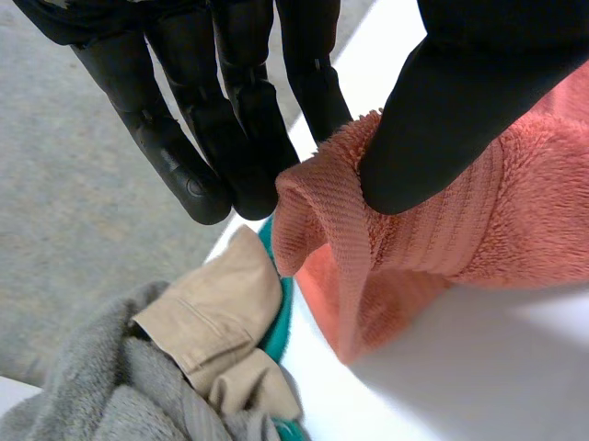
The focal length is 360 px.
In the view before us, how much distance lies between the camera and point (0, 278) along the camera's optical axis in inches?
19.85

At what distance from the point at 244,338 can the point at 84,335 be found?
117mm

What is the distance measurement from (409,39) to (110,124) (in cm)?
43.9

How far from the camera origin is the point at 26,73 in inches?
18.92

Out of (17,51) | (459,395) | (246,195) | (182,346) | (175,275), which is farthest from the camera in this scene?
(175,275)

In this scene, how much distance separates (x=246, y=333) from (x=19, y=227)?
0.428 metres

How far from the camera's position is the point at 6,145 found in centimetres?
48.4

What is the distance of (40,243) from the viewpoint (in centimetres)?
51.8

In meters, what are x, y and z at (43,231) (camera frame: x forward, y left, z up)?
(0.517, 0.364, -0.011)

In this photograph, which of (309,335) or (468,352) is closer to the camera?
(468,352)

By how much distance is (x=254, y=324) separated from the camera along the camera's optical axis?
282 mm

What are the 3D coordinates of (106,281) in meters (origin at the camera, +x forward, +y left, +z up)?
(0.564, 0.297, -0.091)

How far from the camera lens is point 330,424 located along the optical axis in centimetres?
21.8

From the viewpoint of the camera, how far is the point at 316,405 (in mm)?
234

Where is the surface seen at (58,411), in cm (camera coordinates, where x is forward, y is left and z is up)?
(22.4, 14.8, -11.8)

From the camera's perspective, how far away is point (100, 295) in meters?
0.563

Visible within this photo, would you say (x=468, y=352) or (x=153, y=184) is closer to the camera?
(x=468, y=352)

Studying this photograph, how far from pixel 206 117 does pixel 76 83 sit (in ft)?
1.653

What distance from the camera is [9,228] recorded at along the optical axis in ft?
1.638

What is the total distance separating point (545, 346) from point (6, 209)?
2.018 feet

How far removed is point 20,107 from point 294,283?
454 mm

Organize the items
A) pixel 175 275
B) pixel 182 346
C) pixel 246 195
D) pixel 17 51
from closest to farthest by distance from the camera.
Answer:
pixel 246 195
pixel 182 346
pixel 17 51
pixel 175 275
